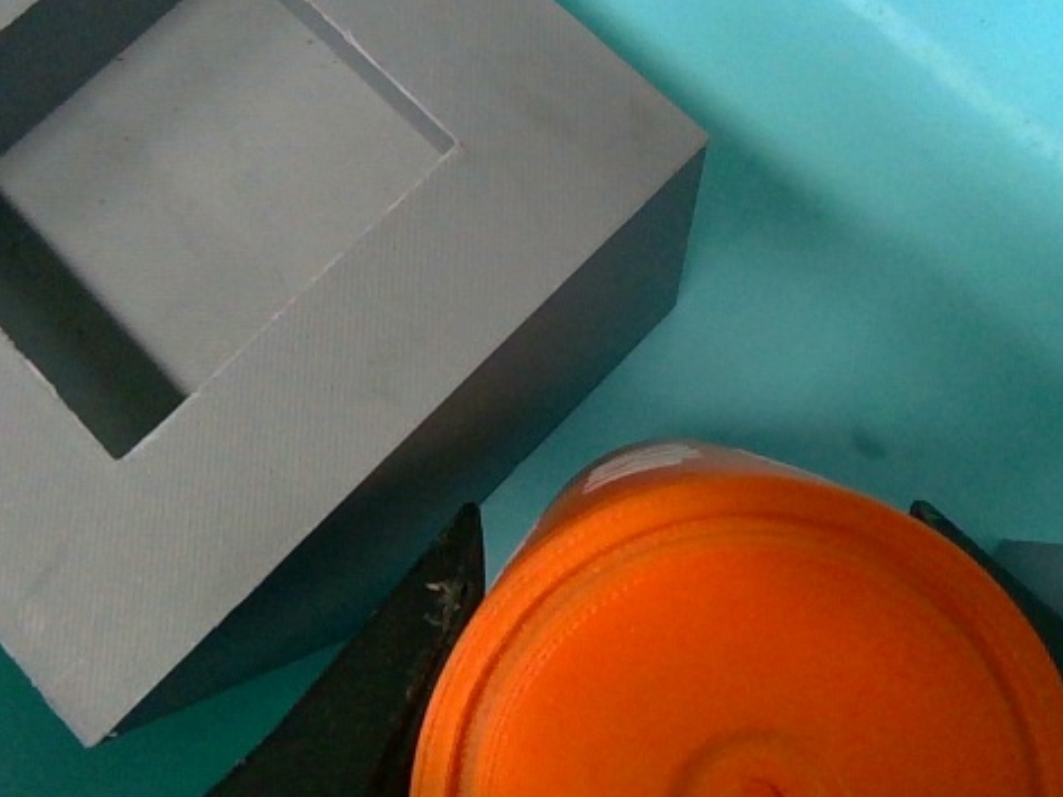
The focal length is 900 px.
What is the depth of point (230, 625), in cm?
9.2
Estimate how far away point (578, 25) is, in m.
0.101
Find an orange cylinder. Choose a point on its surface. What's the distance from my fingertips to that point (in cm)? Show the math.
Where the fingertips would meet: at (669, 532), depth ≈ 10.0 cm
Orange cylinder: at (729, 658), depth ≈ 6.4 cm
Ahead = object depth − fingertip depth = 6.4 − 10.0 = -3.6 cm
Right of the fingertips ≈ 0.2 cm
Down from the fingertips ≈ 0.1 cm
Distance = √(ahead² + right² + down²) = √((-3.6)² + 0.2² + 0.1²) = 3.6 cm
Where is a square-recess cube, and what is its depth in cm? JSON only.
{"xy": [275, 209], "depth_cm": 11.2}
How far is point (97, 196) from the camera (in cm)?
11.3
